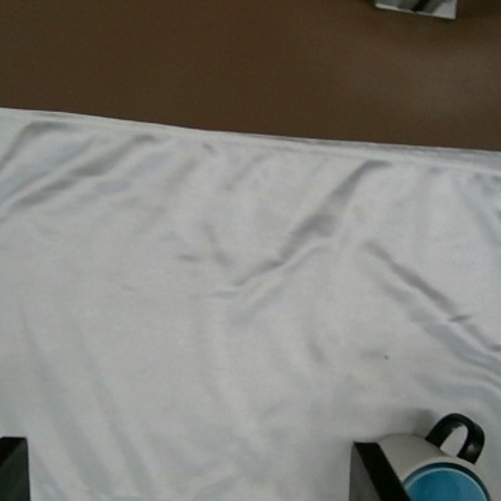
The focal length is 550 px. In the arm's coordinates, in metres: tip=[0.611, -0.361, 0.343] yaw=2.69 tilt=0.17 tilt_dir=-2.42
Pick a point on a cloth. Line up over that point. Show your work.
Cloth: pixel (194, 310)
Where the gripper would land: (190, 352)
Error right in the picture ≈ 0.004 m
Error up in the picture ≈ 0.038 m
Picture right, in the arm's axes = (cos(yaw), sin(yaw)) = (cos(2.69), sin(2.69)) = (-0.900, 0.436)
Picture up, in the arm's axes = (-sin(yaw), cos(yaw)) = (-0.436, -0.900)
Move = error right * picture right + error up * picture up = 0.004 * (-0.900, 0.436) + 0.038 * (-0.436, -0.900) = (-0.020, -0.032) m
New position = tip + move = (0.611, -0.361) + (-0.020, -0.032) = (0.591, -0.393) m
Distance to move = sqrt((-0.020)^2 + (-0.032)^2) = 0.038 m
Lined up before the move (within 0.02 m)? 0.038 >= 0.02, so no
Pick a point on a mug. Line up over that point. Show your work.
Mug: pixel (442, 480)
Where the gripper would land: (190, 352)
Error right in the picture ≈ 0.197 m
Error up in the picture ≈ -0.098 m
Picture right, in the arm's axes = (cos(yaw), sin(yaw)) = (cos(2.69), sin(2.69)) = (-0.900, 0.436)
Picture up, in the arm's axes = (-sin(yaw), cos(yaw)) = (-0.436, -0.900)
Move = error right * picture right + error up * picture up = 0.197 * (-0.900, 0.436) + (-0.098) * (-0.436, -0.900) = (-0.135, 0.174) m
New position = tip + move = (0.611, -0.361) + (-0.135, 0.174) = (0.476, -0.187) m
Distance to move = sqrt((-0.135)^2 + 0.174^2) = 0.220 m
Lined up before the move (within 0.02 m)? 0.220 >= 0.02, so no
